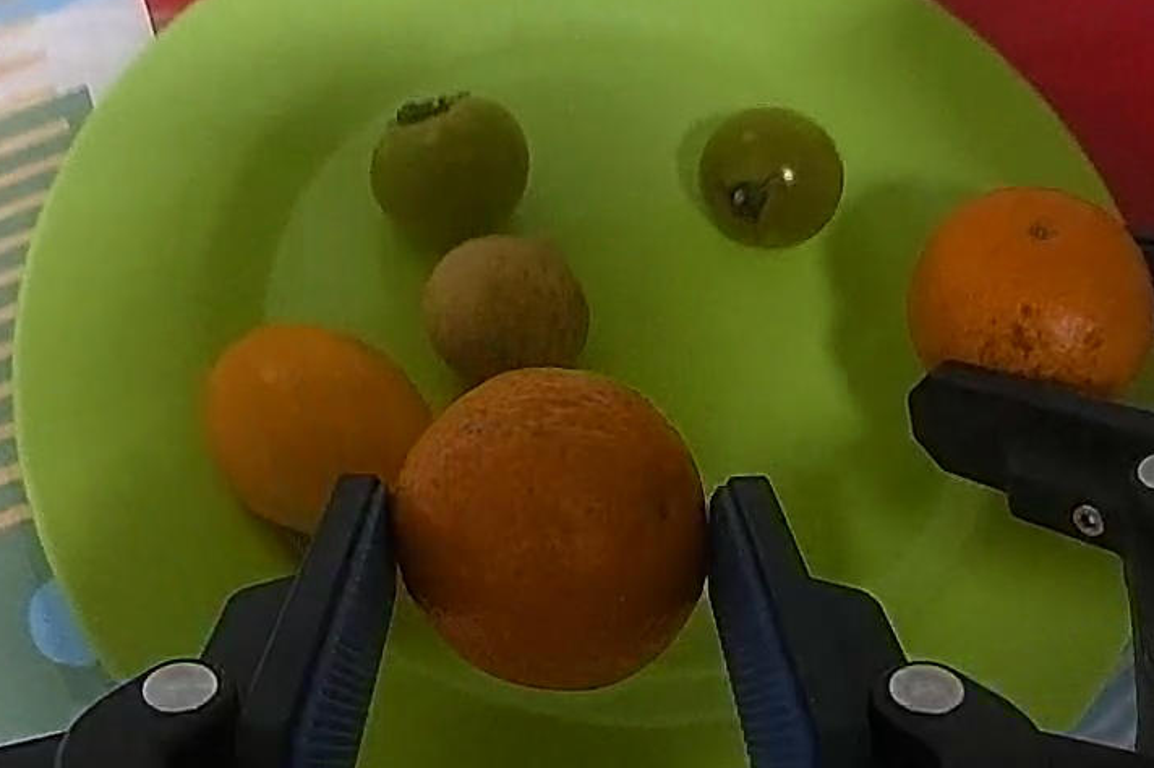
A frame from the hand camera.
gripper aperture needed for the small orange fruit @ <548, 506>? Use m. 0.034
